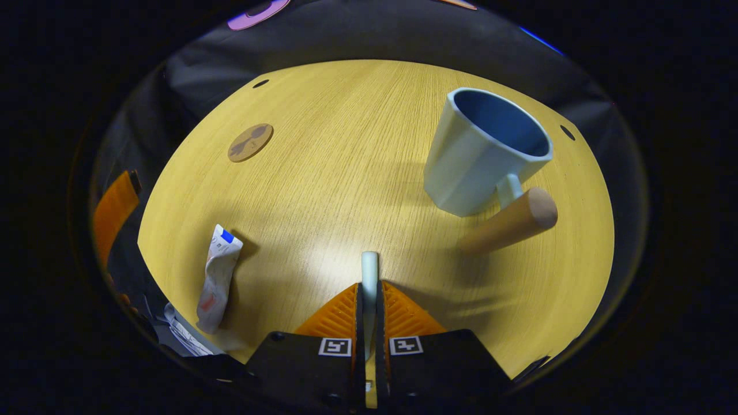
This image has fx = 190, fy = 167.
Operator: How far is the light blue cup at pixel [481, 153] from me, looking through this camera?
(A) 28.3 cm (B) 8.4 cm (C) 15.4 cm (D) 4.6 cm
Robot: B
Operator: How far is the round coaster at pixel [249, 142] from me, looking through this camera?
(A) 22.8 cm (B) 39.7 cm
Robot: A
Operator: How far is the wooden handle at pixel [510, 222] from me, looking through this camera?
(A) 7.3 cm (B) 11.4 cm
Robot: A
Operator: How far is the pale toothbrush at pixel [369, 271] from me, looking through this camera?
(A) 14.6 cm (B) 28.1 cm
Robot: A
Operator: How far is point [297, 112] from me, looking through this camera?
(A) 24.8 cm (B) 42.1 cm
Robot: A
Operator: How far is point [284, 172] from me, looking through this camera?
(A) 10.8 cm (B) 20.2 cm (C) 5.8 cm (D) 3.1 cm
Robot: B
